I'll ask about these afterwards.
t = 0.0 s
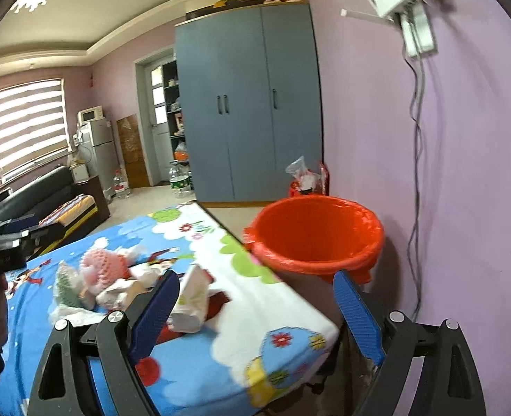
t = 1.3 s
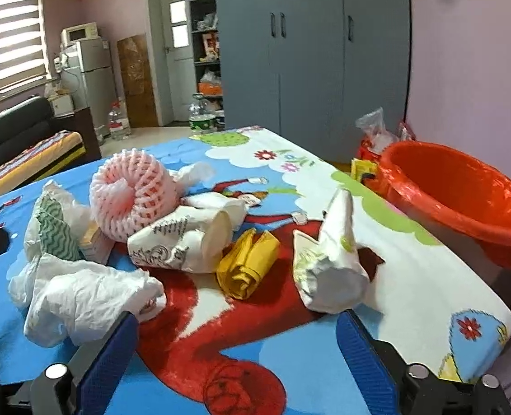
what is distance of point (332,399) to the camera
About 13.0 cm

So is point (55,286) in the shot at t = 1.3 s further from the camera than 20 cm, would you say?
No

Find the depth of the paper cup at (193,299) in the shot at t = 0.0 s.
About 25.3 cm

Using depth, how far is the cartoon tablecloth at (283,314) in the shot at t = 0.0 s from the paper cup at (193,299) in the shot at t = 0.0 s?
About 12.2 cm

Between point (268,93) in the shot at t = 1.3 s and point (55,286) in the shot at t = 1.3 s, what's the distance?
About 179.7 cm

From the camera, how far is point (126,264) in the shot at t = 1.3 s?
About 23.6 cm

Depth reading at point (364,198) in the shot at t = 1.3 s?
About 32.4 cm

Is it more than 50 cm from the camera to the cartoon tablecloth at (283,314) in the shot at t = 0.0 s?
No

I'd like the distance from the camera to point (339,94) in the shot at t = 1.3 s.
About 159.4 cm

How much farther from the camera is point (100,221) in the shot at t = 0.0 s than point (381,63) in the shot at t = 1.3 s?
62.1 cm

